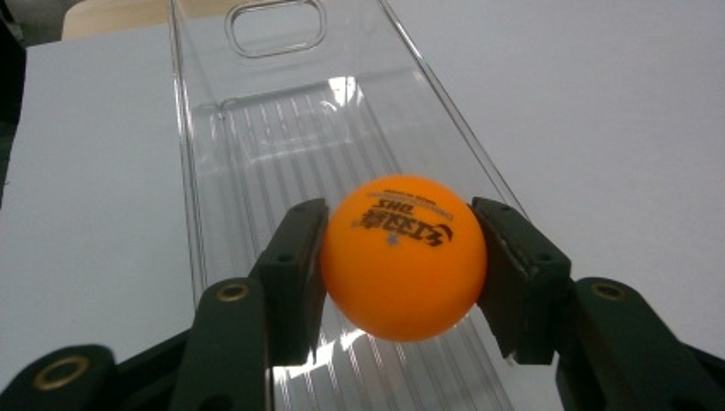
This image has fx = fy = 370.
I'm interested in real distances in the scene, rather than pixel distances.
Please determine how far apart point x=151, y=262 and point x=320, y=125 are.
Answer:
Taking depth into account, point x=151, y=262 and point x=320, y=125 are 4.7 in apart.
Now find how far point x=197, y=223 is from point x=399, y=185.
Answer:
Between point x=399, y=185 and point x=197, y=223, the distance is 5.8 in.
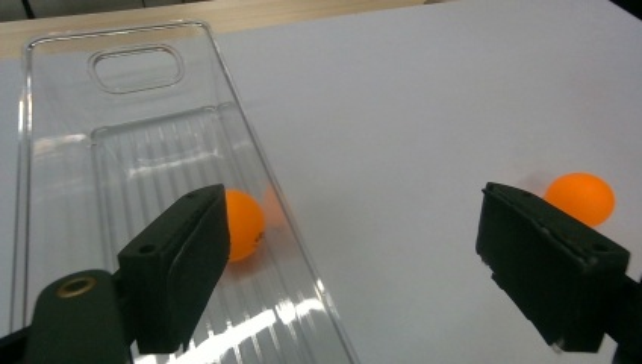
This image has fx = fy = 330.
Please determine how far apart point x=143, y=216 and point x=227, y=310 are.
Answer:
Taking depth into account, point x=143, y=216 and point x=227, y=310 are 3.3 in apart.
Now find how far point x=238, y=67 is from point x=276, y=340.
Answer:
Between point x=276, y=340 and point x=238, y=67, the distance is 9.0 in.
